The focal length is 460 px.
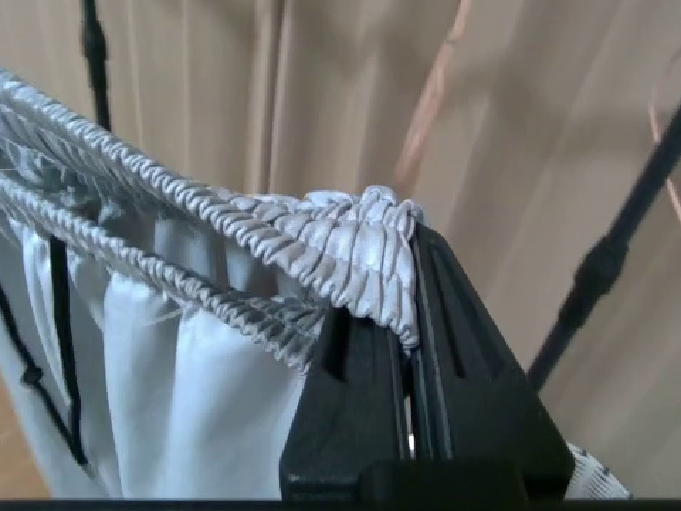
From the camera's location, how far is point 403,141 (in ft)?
2.290

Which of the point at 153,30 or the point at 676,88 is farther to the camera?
the point at 153,30

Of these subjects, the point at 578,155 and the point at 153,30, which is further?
the point at 153,30

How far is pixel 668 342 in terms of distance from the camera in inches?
25.93

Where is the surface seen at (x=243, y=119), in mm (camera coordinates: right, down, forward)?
(-175, -245, 848)

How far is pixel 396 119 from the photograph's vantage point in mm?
676

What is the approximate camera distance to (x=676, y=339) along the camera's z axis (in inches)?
25.71

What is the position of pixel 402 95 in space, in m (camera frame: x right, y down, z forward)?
(0.088, -0.227, 0.656)

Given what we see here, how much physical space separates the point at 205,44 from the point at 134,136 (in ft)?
1.065

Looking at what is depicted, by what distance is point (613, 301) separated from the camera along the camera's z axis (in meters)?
0.664

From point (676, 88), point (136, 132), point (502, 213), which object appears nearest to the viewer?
point (676, 88)

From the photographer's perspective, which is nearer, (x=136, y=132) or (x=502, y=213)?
(x=502, y=213)

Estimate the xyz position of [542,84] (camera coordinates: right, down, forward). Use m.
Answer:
(0.257, -0.217, 0.574)

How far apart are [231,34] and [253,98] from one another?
0.348 ft

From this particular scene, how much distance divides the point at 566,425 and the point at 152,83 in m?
1.015

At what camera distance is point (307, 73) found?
2.370 feet

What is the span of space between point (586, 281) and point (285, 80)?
535mm

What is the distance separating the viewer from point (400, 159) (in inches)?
28.17

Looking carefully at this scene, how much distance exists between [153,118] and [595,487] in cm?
100.5

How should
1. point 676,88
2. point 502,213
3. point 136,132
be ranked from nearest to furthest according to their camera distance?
point 676,88, point 502,213, point 136,132

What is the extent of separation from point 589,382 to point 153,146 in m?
0.965

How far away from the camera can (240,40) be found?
0.763 metres

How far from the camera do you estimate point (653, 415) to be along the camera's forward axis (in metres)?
0.728
